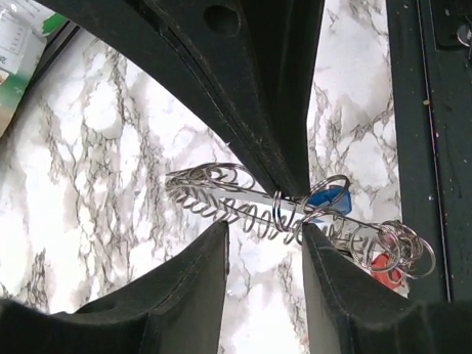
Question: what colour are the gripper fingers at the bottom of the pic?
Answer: they're black.

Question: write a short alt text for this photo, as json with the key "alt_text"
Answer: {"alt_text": "black gripper parts around a metal object with lots of wire loops, above a marble-patterned surface"}

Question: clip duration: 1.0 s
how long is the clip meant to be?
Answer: the clip is 1.0 s long.

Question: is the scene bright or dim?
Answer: bright and well lit

Question: What distance separates the spot located at <328, 200> from the camera? Round it.
Answer: 0.17 m

